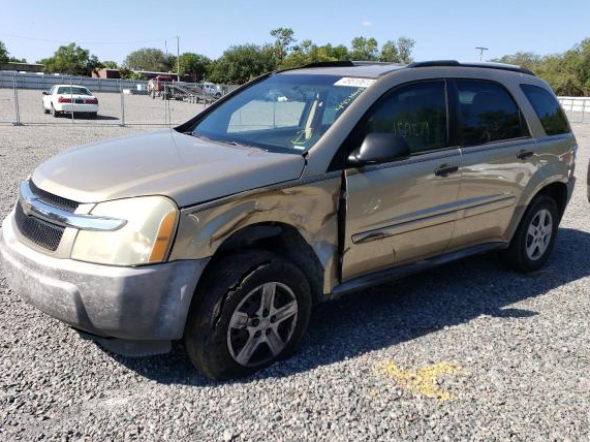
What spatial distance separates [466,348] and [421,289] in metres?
1.05

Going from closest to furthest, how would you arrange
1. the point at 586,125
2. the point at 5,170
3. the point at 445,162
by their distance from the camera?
1. the point at 445,162
2. the point at 5,170
3. the point at 586,125

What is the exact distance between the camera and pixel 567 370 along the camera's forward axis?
3.41 m

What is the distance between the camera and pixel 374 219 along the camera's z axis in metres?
3.56

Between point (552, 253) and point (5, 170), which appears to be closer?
point (552, 253)

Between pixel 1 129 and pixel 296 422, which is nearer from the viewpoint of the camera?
pixel 296 422

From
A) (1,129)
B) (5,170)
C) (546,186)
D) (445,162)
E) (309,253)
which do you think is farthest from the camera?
(1,129)

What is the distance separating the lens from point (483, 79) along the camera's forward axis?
451cm

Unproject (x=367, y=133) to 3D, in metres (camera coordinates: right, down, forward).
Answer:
(0.47, -0.57, 3.56)

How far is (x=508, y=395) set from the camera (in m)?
3.10

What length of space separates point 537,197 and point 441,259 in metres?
1.47

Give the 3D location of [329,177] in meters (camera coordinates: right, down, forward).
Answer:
(0.21, -0.27, 3.33)

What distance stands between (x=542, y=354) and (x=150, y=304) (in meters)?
2.57

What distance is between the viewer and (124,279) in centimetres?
265

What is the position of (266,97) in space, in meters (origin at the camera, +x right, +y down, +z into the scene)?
(-0.23, -0.99, 4.37)

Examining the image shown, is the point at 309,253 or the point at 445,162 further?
the point at 445,162

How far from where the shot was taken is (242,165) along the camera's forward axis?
310cm

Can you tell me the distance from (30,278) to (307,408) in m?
1.62

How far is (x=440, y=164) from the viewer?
3946 mm

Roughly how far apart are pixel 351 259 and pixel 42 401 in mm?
1944

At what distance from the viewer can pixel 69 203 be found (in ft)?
9.43

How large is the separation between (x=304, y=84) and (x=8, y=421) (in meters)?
2.87

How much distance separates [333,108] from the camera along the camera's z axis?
3.65m
